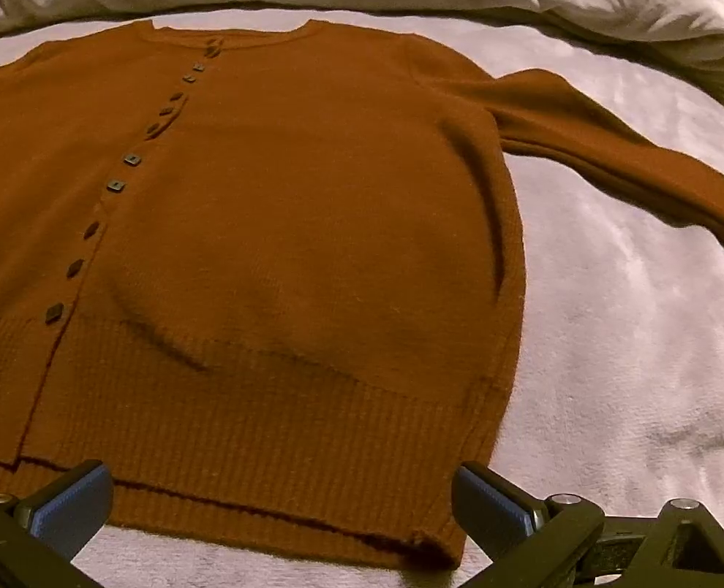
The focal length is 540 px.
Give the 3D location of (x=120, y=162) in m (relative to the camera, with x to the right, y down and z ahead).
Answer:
(-0.146, -0.084, 0.307)

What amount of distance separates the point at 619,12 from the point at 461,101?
14.91 inches

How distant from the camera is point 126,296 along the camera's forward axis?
8.73 inches

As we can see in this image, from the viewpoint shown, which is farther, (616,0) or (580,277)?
(616,0)

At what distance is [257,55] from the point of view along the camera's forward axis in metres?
0.46

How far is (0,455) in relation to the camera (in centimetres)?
17.7

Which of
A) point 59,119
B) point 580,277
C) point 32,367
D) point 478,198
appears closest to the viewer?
point 32,367

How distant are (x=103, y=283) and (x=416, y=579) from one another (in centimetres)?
18.2

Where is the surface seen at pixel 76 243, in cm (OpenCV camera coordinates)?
(-14.4, -2.8, 25.1)

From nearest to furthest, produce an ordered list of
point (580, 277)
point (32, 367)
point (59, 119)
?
1. point (32, 367)
2. point (580, 277)
3. point (59, 119)

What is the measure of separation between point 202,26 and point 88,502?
576 mm

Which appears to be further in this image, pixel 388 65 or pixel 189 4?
pixel 189 4

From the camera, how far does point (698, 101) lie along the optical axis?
21.41 inches

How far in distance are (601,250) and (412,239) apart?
0.11 meters

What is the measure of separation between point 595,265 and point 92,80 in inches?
16.38

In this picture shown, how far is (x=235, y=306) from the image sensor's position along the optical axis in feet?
0.75

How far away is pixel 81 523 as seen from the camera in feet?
0.30

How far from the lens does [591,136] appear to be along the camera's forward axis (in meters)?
0.38

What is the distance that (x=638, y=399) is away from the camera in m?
0.23

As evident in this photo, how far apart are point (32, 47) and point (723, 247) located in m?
0.71

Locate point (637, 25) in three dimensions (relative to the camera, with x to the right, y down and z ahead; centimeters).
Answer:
(36.5, -34.6, 57.5)

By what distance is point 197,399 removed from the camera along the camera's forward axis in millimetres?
203
